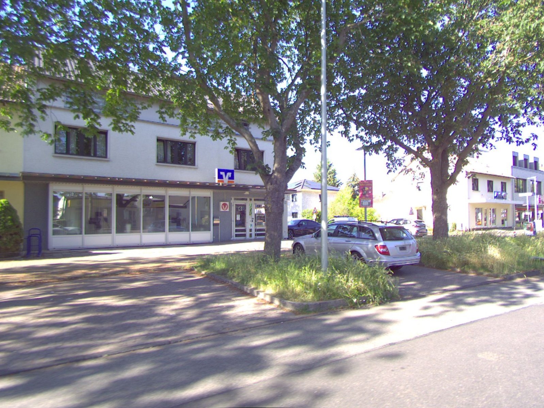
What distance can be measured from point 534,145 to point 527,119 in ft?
3.49

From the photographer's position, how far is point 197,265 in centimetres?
968

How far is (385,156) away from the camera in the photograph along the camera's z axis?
15982 mm

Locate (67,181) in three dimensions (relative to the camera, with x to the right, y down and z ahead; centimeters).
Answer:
(-893, -94, 1422)

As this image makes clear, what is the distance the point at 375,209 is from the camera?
169 ft

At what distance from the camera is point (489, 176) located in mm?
39950

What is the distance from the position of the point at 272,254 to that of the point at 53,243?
10890mm

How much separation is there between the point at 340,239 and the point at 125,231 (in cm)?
1068

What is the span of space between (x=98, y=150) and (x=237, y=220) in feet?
35.7

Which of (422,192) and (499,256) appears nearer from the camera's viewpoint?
(499,256)

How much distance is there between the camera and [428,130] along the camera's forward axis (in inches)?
503

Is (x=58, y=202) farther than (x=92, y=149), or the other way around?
(x=92, y=149)

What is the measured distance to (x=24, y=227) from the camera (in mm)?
13665

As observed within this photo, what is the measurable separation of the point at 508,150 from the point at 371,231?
4423cm

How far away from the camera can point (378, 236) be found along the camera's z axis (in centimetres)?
918

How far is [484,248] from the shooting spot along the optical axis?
10.4 m

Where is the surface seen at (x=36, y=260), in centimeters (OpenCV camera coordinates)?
(-767, 176, 1057)

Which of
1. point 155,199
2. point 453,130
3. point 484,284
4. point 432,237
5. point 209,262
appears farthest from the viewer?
point 155,199

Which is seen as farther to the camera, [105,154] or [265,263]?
[105,154]

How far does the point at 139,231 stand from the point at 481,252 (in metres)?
13.9

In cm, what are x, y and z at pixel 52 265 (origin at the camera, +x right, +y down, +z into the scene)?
(-650, 174, 965)

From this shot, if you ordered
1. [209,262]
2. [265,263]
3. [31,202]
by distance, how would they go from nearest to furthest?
1. [265,263]
2. [209,262]
3. [31,202]

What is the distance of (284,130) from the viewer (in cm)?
870
